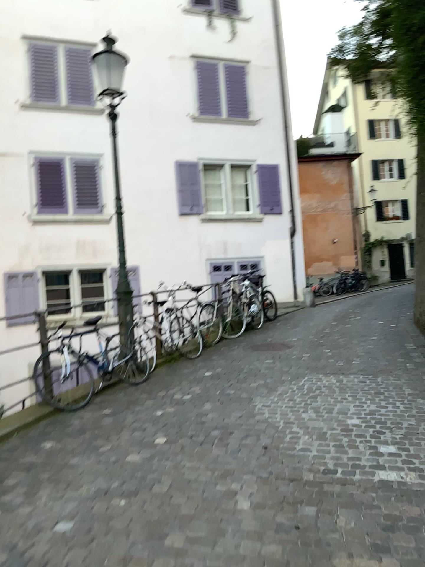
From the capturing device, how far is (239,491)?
273 cm

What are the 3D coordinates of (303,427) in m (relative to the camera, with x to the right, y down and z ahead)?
(0.71, 1.17, 3.68)

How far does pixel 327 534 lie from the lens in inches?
90.0

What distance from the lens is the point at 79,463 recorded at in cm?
324

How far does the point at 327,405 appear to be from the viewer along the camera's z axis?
4.15 m

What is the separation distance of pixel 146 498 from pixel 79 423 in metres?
1.56

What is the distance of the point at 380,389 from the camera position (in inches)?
177

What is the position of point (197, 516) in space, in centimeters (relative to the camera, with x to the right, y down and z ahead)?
(-8, 125, 249)

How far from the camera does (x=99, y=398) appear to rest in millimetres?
4750

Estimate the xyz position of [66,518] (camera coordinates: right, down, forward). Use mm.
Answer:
(-776, 1287, 2531)

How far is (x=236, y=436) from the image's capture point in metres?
3.58

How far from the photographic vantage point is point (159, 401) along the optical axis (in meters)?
4.59

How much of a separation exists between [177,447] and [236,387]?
1.52 metres

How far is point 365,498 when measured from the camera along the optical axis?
260 cm

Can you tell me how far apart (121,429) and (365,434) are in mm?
1901
